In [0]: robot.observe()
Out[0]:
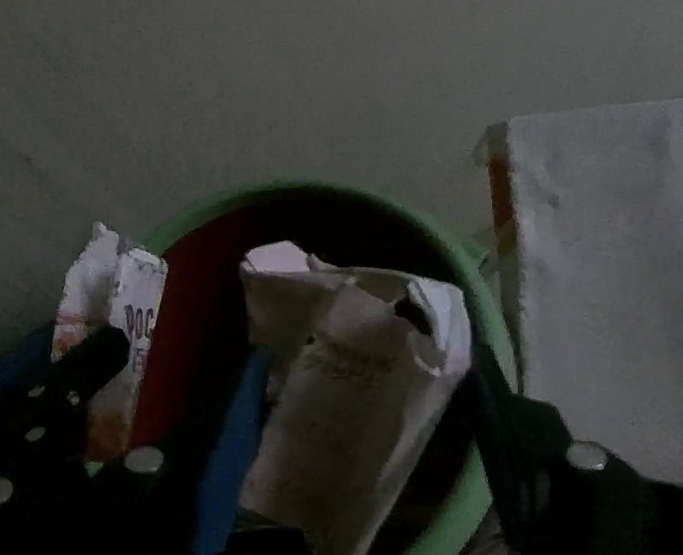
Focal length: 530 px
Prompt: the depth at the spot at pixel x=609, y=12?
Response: approximately 42.8 cm

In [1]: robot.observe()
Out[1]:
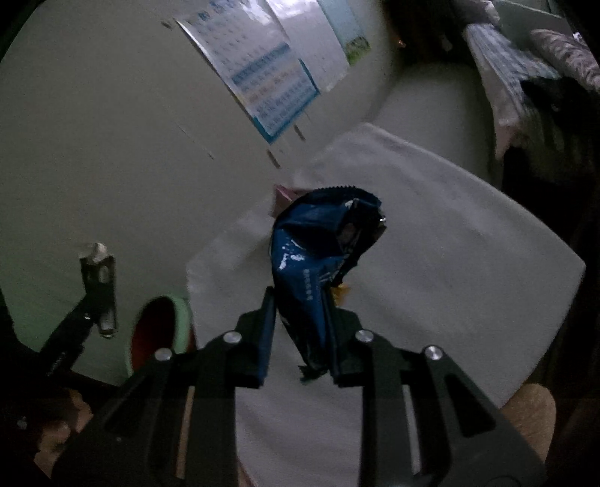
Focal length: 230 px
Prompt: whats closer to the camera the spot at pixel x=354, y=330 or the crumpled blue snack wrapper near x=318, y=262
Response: the spot at pixel x=354, y=330

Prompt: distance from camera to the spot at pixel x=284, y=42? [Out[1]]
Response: approximately 67.0 cm

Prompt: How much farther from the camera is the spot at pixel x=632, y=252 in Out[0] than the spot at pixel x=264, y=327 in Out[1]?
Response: 14.4 cm

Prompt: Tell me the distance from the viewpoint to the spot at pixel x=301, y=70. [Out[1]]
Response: approximately 77.4 cm

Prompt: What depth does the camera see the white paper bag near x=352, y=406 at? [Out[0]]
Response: approximately 11.7 cm

